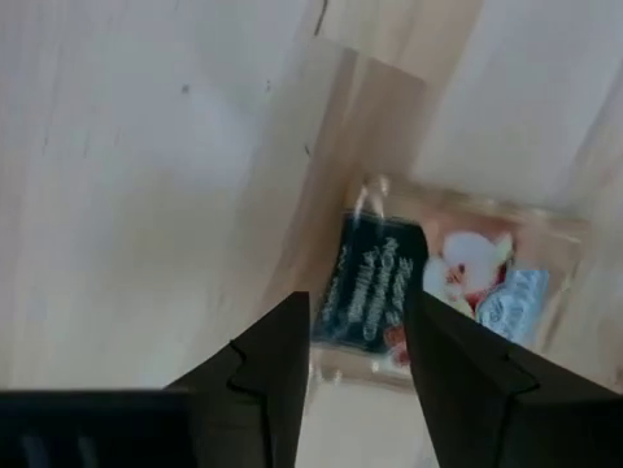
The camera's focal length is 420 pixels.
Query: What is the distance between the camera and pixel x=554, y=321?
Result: 13.0 centimeters
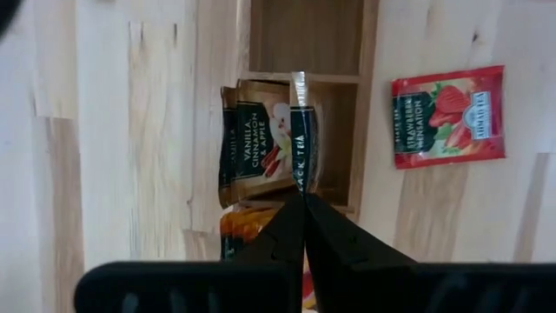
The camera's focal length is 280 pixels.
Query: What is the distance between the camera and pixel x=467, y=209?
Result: 21.0 centimeters
